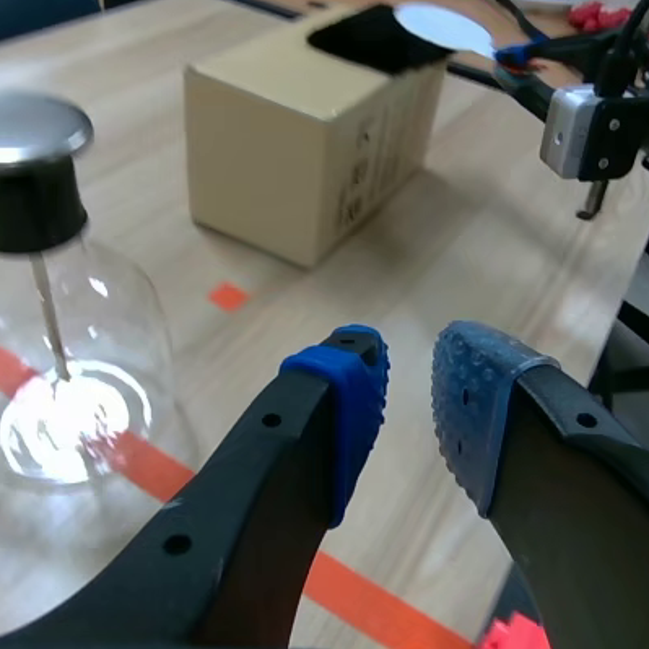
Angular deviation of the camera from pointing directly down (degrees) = 46
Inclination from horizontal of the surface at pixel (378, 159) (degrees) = 89
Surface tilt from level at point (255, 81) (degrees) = 3
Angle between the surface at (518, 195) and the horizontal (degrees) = 0
